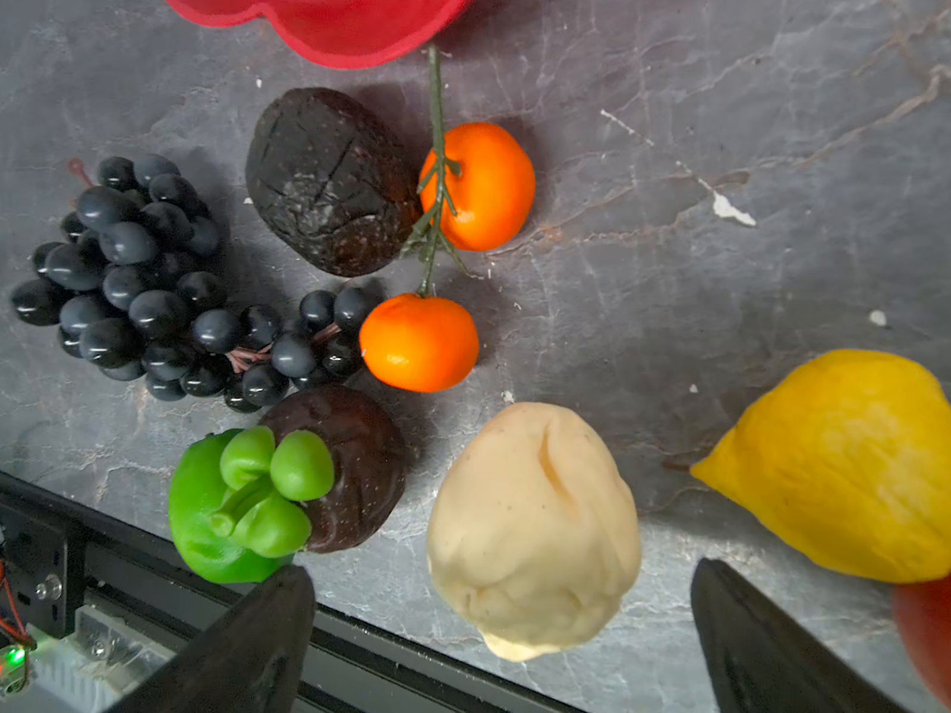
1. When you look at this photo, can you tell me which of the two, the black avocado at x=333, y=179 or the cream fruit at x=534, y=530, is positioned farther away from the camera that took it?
black avocado
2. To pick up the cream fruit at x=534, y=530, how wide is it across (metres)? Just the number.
0.058
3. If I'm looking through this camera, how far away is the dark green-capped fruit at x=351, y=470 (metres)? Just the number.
0.142
